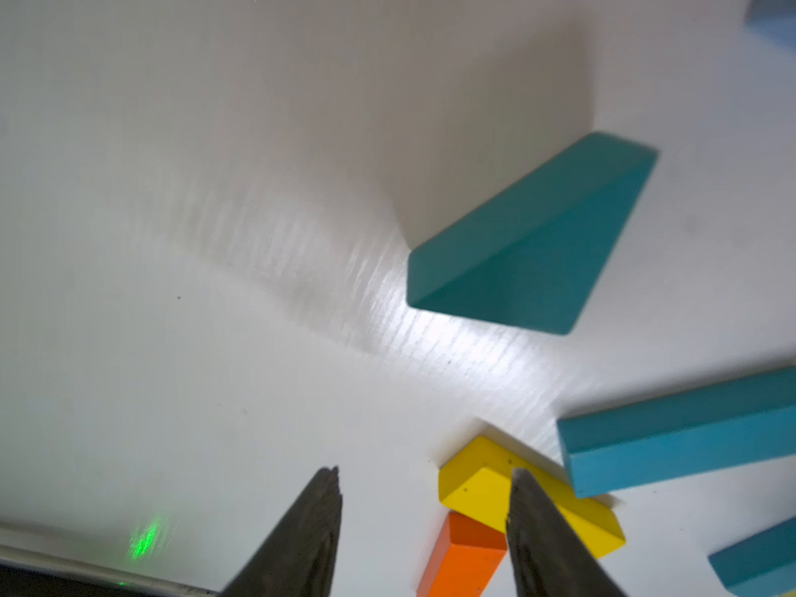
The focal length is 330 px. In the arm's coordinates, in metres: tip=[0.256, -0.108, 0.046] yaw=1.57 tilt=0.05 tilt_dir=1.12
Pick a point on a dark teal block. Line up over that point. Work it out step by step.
Dark teal block: at (758, 417)
Where the gripper would land: (419, 387)
Offset right in the image ≈ 0.118 m
Offset up in the image ≈ -0.001 m
Image right, in the arm's axes = (cos(yaw), sin(yaw)) = (cos(1.57), sin(1.57)) = (0.001, 1.000)
Image up, in the arm's axes = (-sin(yaw), cos(yaw)) = (-1.000, 0.001)
Move = offset right × image right + offset up × image up = 0.118 × (0.001, 1.000) + (-0.001) × (-1.000, 0.001) = (0.001, 0.118) m
Target = tip + move = (0.256, -0.108) + (0.001, 0.118) = (0.257, 0.010) m
Length of the move = √(0.001² + 0.118²) = 0.118 m
Lined up already (within 0.02 m)? 0.118 ≥ 0.02, so no
